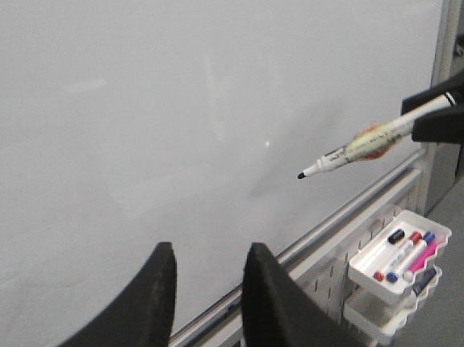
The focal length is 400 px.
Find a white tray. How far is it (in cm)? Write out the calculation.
Location: (390, 292)
Edges: (378, 236), (422, 272)
Apparent size = sqrt((422 - 378)^2 + (272 - 236)^2) = 57 px
Real size ≈ 9.3 cm
Depth = focal length * real size / apparent size = 400 * 9.3 / 57 = 65.3 cm
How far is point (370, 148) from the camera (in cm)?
31.4
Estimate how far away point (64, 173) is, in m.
0.257
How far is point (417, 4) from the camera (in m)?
0.532
